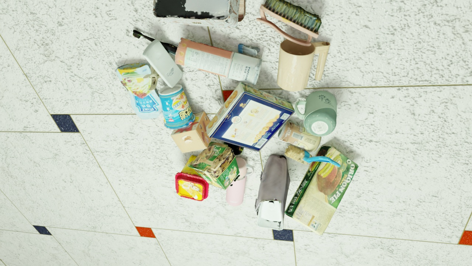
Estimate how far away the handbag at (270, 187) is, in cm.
107.0
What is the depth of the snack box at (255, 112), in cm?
94.5
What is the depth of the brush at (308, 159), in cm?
94.7
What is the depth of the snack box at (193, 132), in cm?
104.9
